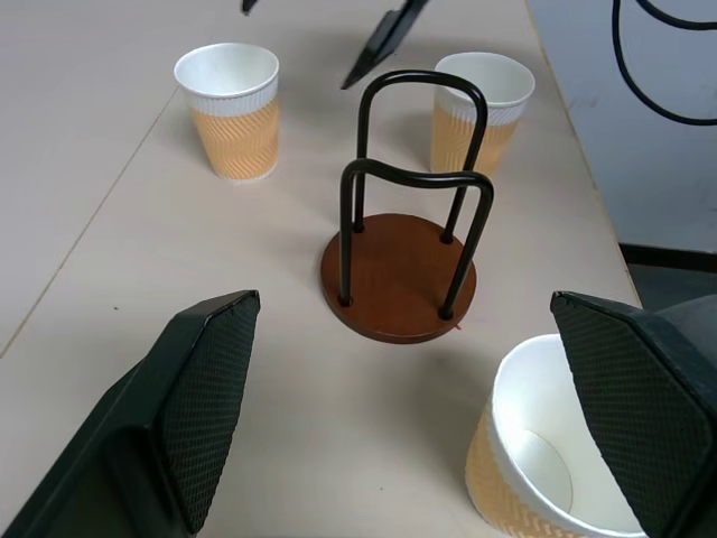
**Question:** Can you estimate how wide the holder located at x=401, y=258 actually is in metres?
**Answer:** 0.071 metres

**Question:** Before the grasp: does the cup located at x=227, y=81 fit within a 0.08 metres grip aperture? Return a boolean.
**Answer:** true

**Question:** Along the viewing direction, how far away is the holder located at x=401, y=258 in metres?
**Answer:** 0.304 metres

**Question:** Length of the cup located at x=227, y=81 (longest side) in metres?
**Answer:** 0.100 metres

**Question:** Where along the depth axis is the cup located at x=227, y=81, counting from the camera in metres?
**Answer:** 0.336 metres

